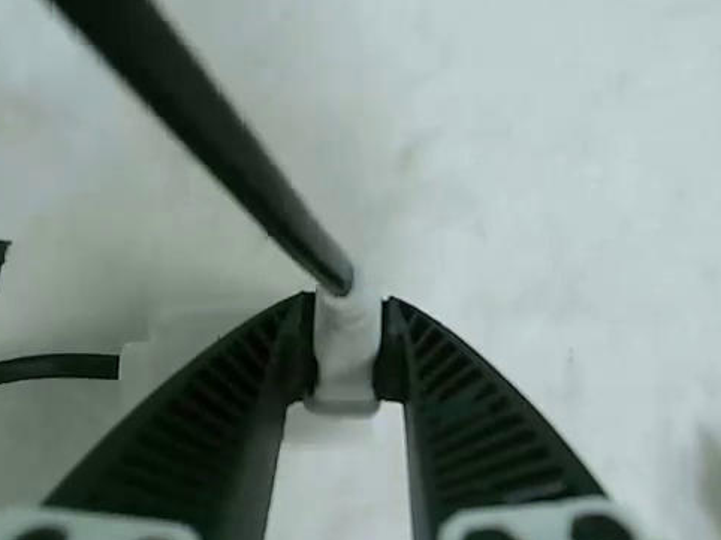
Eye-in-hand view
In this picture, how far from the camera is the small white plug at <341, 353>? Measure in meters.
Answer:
0.125 m
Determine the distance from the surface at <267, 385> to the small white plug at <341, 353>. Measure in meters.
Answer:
0.021 m
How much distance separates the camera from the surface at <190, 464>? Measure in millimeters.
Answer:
91 mm
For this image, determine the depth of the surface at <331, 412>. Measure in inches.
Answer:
5.2 in
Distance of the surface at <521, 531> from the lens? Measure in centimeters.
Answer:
7.7 cm
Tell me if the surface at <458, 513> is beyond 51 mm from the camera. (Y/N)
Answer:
Y
